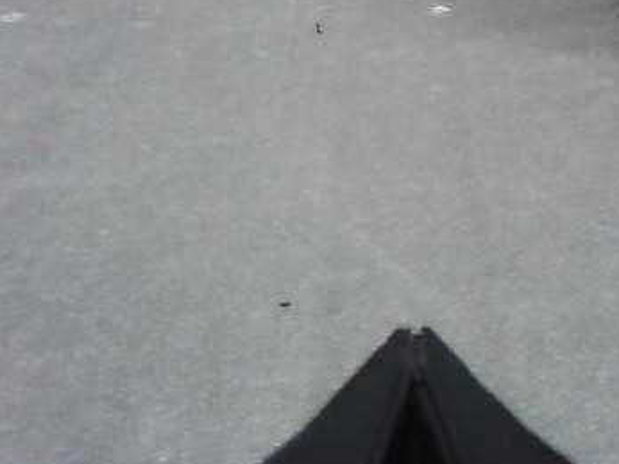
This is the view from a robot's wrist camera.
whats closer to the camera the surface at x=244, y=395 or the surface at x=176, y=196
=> surface at x=244, y=395
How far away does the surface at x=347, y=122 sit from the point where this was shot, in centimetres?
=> 39.9
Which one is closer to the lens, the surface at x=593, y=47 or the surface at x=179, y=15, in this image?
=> surface at x=593, y=47
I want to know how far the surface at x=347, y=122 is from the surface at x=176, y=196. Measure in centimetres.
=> 9.1
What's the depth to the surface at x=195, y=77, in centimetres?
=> 46.1
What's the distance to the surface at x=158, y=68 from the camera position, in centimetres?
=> 47.5
